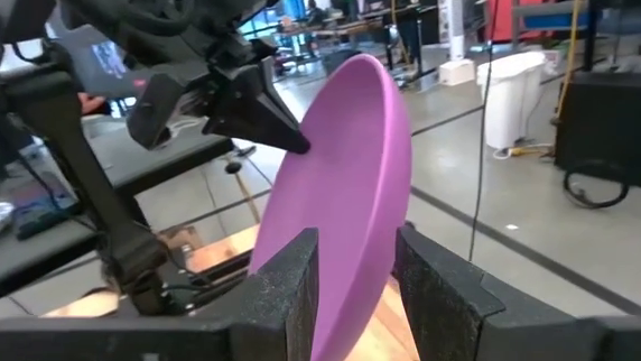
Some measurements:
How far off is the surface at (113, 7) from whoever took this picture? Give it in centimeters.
24.5 centimeters
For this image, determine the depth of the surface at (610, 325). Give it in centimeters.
3.6 centimeters
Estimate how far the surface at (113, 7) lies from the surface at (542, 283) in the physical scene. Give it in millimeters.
1771 millimeters
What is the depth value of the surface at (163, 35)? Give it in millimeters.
248 millimeters
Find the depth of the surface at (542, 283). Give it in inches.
60.1 inches
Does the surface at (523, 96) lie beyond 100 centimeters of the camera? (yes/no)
yes
